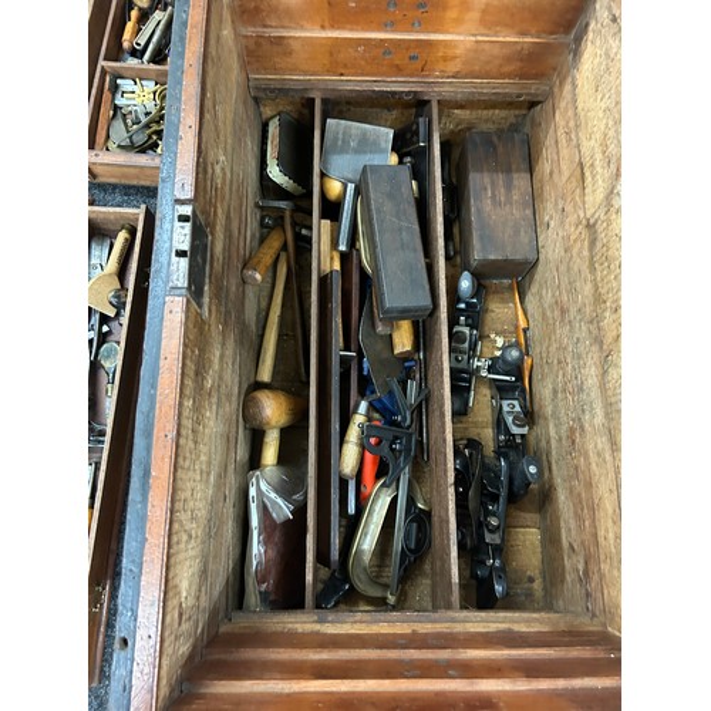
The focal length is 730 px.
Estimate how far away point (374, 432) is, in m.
0.887
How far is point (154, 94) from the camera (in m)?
1.018
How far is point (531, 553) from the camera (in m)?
0.950
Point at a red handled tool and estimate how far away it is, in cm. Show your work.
Pixel: (369, 469)
Edge pixels: (363, 505), (377, 420)
Size in pixels = sqrt((377 - 363)^2 + (505 - 420)^2) = 86 px
True size: about 11.1 cm
Depth = focal length * true size / size in pixels = 730 * 11.1 / 86 = 94.2 cm
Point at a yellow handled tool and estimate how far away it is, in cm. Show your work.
Pixel: (524, 341)
Edge pixels: (515, 279), (531, 411)
Size in pixels = sqrt((531 - 515)^2 + (411 - 279)^2) = 133 px
True size: about 18.2 cm
Depth = focal length * true size / size in pixels = 730 * 18.2 / 133 = 99.9 cm
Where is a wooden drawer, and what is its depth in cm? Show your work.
Pixel: (114, 411)
Edge pixels: (93, 680), (131, 211)
Size in pixels = sqrt((131 - 93)^2 + (680 - 211)^2) = 471 px
True size: about 58.6 cm
Depth = focal length * true size / size in pixels = 730 * 58.6 / 471 = 90.8 cm
